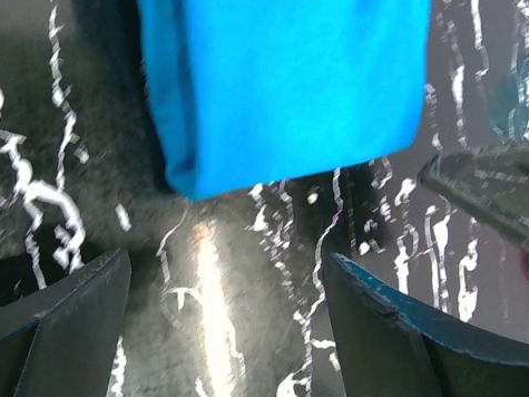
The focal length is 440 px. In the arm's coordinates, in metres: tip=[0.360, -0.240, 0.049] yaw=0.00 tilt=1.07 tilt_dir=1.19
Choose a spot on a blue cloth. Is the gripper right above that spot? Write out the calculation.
Blue cloth: pixel (283, 46)
Where the gripper would land: (174, 263)
Gap right in the picture ≈ 0.025 m
Gap up in the picture ≈ 0.086 m
Picture right, in the arm's axes = (cos(yaw), sin(yaw)) = (cos(0.00), sin(0.00)) = (1.000, 0.000)
Picture up, in the arm's axes = (-sin(yaw), cos(yaw)) = (0.000, 1.000)
Move = gap right × picture right + gap up × picture up = 0.025 × (1.000, 0.000) + 0.086 × (0.000, 1.000) = (0.025, 0.086) m
New position = tip + move = (0.360, -0.240) + (0.025, 0.086) = (0.385, -0.154) m
Distance to move = √(0.025² + 0.086²) = 0.090 m
Lined up (within 0.02 m)? 0.090 ≥ 0.02, so no
